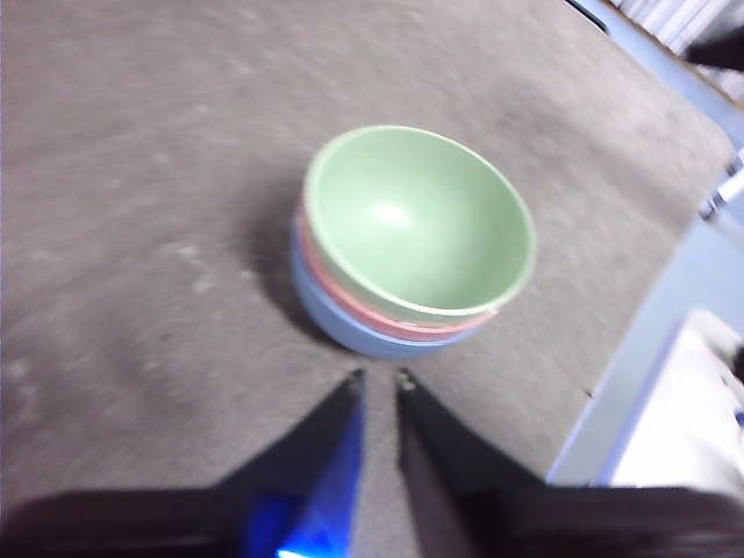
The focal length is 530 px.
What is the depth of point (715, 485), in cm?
42.7
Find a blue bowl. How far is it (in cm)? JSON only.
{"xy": [331, 319], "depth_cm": 32.6}
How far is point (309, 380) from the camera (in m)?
0.37
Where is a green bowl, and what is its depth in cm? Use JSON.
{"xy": [422, 229], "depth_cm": 41.7}
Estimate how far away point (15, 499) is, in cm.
27.4
